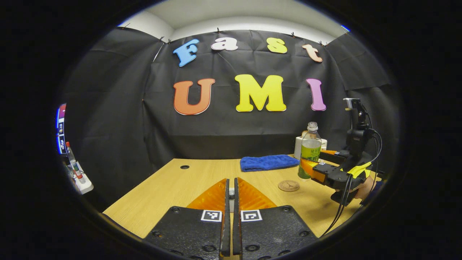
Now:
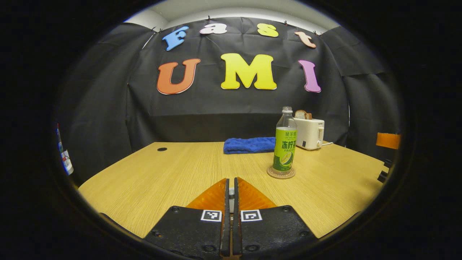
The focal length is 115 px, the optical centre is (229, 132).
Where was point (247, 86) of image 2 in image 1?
[259, 108]
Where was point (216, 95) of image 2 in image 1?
[231, 117]
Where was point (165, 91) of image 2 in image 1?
[182, 111]
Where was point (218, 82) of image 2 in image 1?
[233, 104]
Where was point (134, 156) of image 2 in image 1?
[159, 174]
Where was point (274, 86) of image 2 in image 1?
[284, 108]
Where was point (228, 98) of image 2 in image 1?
[242, 120]
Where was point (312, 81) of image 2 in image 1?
[318, 100]
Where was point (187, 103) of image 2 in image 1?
[205, 125]
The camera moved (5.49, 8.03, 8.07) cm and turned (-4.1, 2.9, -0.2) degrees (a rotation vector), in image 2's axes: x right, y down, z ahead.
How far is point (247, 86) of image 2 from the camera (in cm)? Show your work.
Match in image 1: (259, 108)
Lens distortion: too large to triangulate
Depth by eye ≈ 59.4 cm
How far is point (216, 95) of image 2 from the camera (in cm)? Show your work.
Match in image 1: (231, 117)
Lens distortion: too large to triangulate
Depth by eye ≈ 59.7 cm
